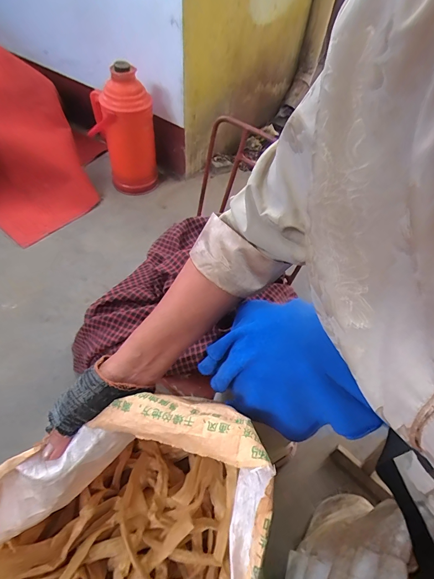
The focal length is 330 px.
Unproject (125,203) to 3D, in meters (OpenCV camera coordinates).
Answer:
(-0.325, -0.305, 1.161)

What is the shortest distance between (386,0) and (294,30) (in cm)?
157.6

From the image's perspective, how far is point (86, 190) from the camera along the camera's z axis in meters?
1.291

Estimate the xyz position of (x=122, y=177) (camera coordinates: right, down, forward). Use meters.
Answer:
(-0.326, -0.385, 1.123)

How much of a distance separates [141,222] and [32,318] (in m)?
0.489

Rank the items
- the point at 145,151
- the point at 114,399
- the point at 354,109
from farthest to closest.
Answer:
the point at 145,151, the point at 114,399, the point at 354,109

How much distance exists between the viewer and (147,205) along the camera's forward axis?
3.869 feet

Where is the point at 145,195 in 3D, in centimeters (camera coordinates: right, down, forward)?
(-26.0, -34.3, 118.1)

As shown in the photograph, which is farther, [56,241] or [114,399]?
[56,241]

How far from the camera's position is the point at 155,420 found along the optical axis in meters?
0.310

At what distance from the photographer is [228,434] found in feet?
0.968

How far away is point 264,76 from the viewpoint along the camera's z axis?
4.593 ft

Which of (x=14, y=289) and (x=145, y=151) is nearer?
(x=14, y=289)

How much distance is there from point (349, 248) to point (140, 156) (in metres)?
1.063

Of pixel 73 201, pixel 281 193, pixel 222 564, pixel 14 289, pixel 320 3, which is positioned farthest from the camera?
pixel 320 3

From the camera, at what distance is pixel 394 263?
0.207m

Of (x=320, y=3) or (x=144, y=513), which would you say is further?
(x=320, y=3)

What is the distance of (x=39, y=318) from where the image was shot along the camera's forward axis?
84.3 cm

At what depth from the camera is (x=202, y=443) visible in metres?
0.295

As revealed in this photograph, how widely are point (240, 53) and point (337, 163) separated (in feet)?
4.018

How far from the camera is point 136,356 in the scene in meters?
0.349

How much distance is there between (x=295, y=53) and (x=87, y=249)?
132.7 centimetres

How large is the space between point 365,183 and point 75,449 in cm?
35.1
